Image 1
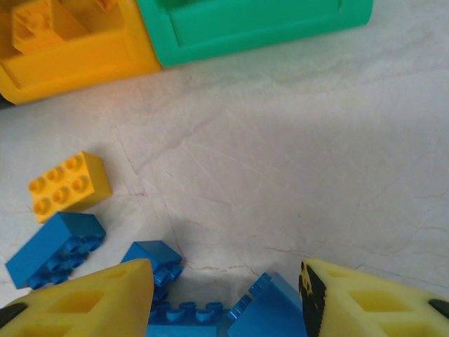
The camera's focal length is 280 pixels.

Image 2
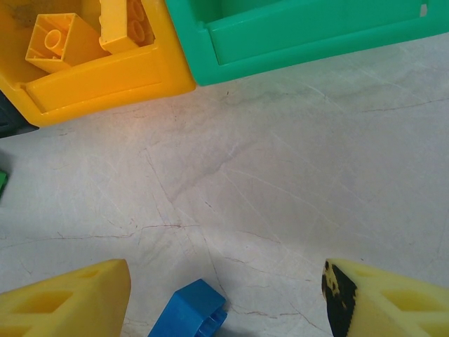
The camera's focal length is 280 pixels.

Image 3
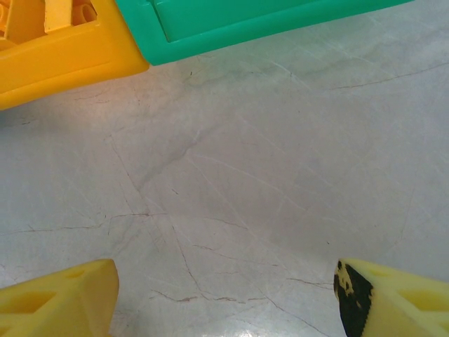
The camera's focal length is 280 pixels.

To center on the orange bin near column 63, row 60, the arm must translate left.
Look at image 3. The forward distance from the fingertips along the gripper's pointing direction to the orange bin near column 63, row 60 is 85 millimetres.
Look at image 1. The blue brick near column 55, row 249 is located 121 millimetres from the end effector's fingertips.
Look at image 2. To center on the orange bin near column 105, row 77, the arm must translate left.
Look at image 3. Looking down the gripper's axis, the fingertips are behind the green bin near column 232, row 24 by 67 millimetres.
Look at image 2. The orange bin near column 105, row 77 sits 156 millimetres from the camera.
